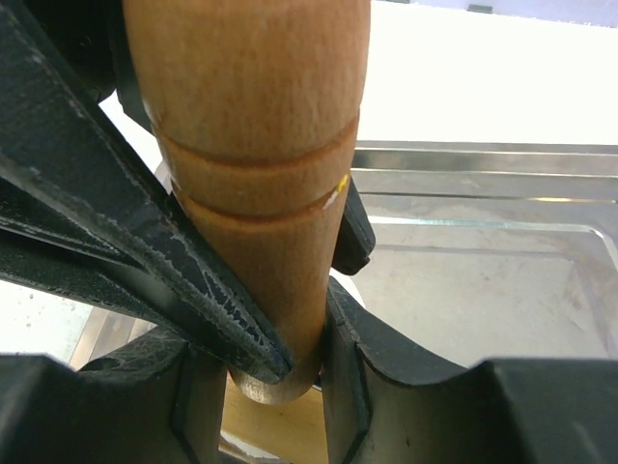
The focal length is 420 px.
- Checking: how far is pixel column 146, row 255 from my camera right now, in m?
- 0.056 m.
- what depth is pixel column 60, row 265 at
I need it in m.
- 0.074 m.
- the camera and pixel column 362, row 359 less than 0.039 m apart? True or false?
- False.
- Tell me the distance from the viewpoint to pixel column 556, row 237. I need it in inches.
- 9.8 in.
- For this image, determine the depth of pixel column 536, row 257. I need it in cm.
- 24.2 cm.
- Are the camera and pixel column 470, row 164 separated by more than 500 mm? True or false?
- False.
